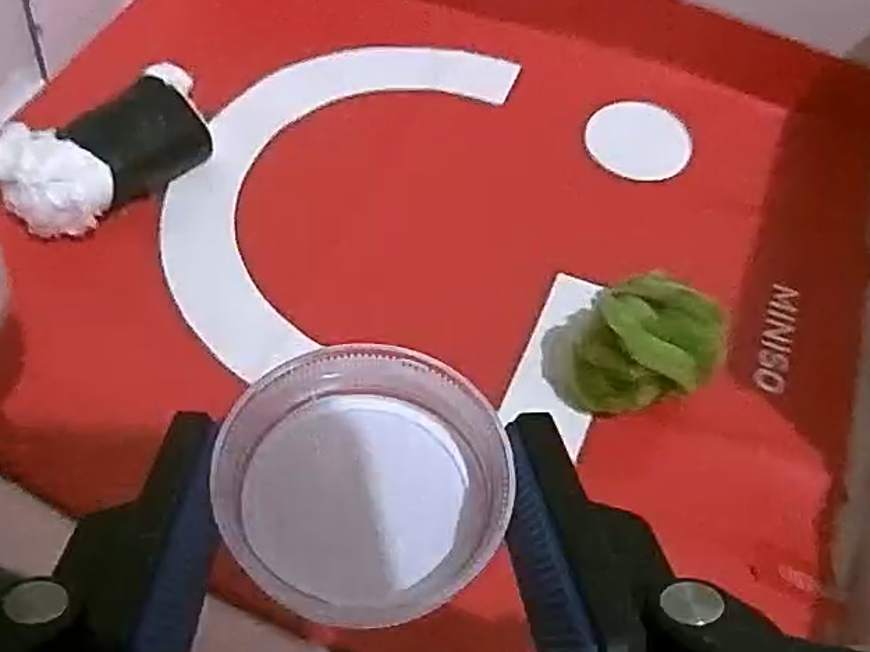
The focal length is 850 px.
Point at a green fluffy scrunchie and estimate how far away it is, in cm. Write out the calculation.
Location: (653, 339)
Opposite edges: (611, 412), (683, 283)
Size in pixels = √((683 - 611)² + (412 - 283)²) = 148 px
True size ≈ 3.1 cm
Depth = focal length · true size / size in pixels = 850 · 3.1 / 148 = 17.8 cm
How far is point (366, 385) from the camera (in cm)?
12.1
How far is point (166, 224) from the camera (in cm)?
21.5
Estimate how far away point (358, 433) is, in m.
0.119
